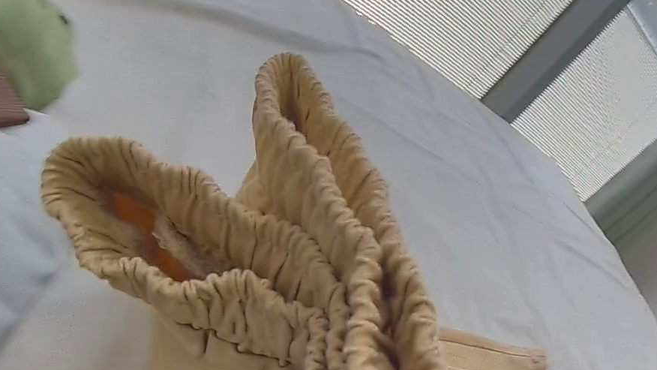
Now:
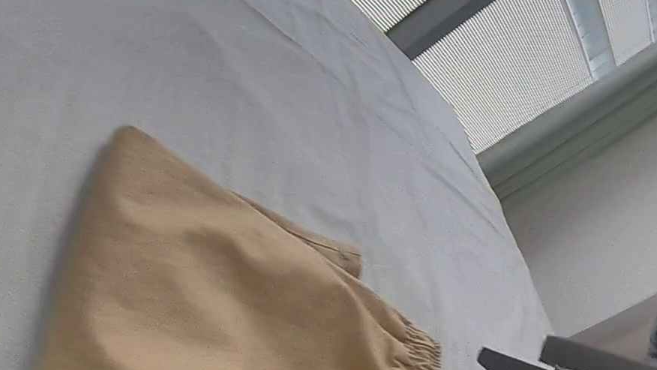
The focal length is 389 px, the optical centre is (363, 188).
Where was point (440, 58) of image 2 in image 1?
[537, 115]
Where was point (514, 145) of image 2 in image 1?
[620, 186]
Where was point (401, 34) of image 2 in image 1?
[497, 99]
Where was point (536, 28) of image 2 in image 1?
[623, 68]
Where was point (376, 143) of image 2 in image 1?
[519, 235]
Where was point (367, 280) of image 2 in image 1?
out of view
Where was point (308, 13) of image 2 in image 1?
[431, 115]
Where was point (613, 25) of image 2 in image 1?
out of view
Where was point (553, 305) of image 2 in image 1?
out of view
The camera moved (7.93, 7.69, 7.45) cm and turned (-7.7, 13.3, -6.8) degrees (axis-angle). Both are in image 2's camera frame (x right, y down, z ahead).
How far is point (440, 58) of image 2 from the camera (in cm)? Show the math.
In image 1: (537, 115)
Lens distortion: too large to triangulate
Depth ≈ 143.0 cm
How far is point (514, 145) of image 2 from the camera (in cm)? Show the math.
In image 1: (620, 186)
Lens distortion: too large to triangulate
Depth ≈ 170.4 cm
